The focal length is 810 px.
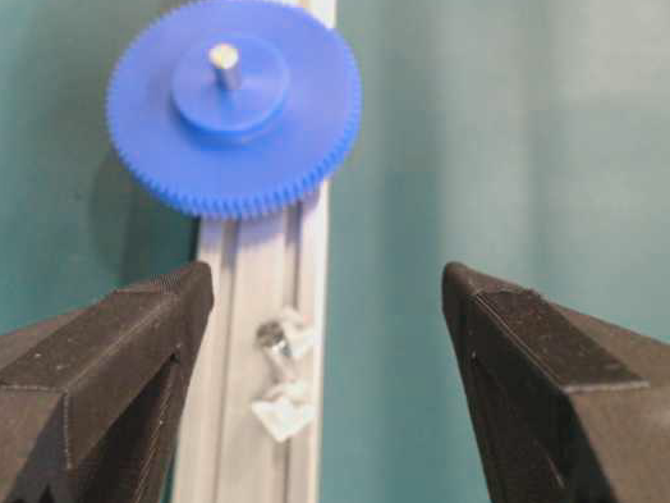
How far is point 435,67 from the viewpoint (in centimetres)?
45.6

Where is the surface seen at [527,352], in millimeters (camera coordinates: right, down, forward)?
(26, 14, 110)

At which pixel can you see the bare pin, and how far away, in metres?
(271, 337), 0.308 metres

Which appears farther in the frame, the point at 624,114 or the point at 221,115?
the point at 624,114

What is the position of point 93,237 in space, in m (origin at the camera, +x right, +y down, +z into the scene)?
(-0.121, -0.007, 0.411)

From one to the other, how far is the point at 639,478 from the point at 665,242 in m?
0.335

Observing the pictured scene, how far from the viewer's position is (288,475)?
33.9 cm

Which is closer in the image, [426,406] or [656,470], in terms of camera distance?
[656,470]

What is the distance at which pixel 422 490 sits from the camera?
34.0 centimetres

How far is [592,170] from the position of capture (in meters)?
0.421

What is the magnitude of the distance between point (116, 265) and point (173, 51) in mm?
107

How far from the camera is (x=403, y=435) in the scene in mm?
352

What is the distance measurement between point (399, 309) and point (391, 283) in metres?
0.014

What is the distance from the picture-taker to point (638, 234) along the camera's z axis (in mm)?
399

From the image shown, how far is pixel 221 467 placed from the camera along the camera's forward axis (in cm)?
33.9

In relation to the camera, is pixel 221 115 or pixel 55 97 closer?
pixel 221 115

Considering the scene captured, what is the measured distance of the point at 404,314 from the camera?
382 mm

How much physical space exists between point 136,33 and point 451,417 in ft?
0.929

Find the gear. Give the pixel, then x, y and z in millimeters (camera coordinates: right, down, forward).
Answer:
(161, 138), at (-79, -52, 374)
